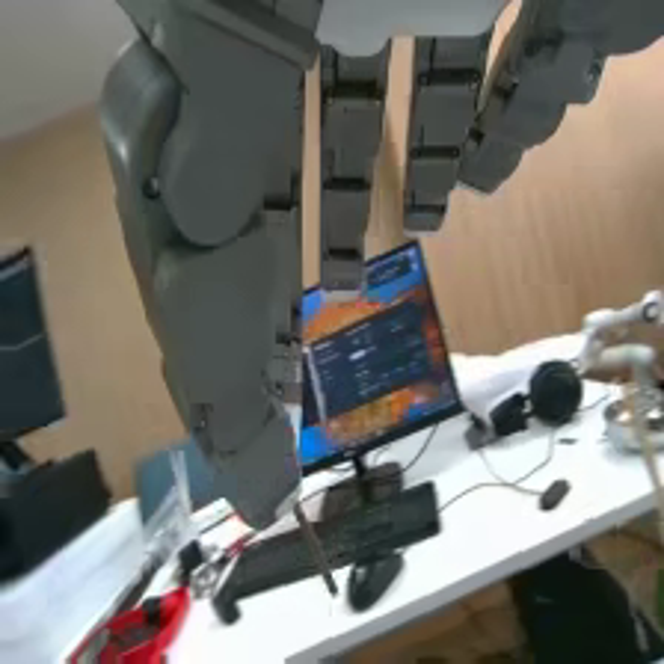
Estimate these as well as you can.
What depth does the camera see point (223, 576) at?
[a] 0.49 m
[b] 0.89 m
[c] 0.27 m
b
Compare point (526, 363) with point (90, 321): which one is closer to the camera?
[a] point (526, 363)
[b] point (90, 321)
a
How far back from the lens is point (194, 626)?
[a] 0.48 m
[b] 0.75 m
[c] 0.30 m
b
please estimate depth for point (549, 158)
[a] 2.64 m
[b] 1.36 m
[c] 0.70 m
a
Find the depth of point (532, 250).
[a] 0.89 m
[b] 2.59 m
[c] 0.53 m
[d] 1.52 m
b
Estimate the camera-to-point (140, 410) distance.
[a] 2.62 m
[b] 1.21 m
a
